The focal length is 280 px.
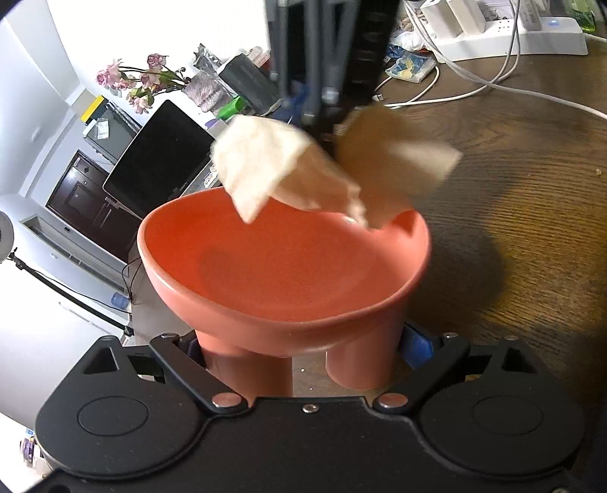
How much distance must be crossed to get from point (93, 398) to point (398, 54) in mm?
496

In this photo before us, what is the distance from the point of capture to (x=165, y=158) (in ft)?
2.19

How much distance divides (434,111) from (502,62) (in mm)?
122

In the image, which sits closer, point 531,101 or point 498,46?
point 531,101

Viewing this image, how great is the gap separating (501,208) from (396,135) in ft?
0.31

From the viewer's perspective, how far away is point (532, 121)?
0.524ft

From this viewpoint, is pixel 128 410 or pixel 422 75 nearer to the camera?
pixel 128 410

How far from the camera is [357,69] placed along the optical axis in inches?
3.49

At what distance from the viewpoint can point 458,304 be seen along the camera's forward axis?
14.5 cm

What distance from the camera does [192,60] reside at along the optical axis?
0.74 metres

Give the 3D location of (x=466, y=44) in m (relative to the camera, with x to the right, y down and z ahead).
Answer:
(0.189, -0.248, 0.238)

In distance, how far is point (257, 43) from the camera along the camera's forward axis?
648mm

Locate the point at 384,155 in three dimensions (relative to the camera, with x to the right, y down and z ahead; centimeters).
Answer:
(3.4, -4.2, 12.3)

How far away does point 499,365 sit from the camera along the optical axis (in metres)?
0.07

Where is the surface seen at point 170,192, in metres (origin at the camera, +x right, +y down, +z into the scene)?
(-0.396, -0.156, 0.716)

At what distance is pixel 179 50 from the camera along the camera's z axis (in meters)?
0.71

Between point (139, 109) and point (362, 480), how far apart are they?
47.43 inches

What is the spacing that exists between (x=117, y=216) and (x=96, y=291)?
92.2 centimetres

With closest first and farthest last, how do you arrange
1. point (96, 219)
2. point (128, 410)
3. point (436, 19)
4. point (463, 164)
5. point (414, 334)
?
1. point (128, 410)
2. point (414, 334)
3. point (463, 164)
4. point (436, 19)
5. point (96, 219)

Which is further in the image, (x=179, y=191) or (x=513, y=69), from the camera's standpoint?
(x=179, y=191)

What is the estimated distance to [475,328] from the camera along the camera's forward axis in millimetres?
130

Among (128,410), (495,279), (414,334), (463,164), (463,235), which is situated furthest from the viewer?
(463,164)

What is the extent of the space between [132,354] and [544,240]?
0.676ft
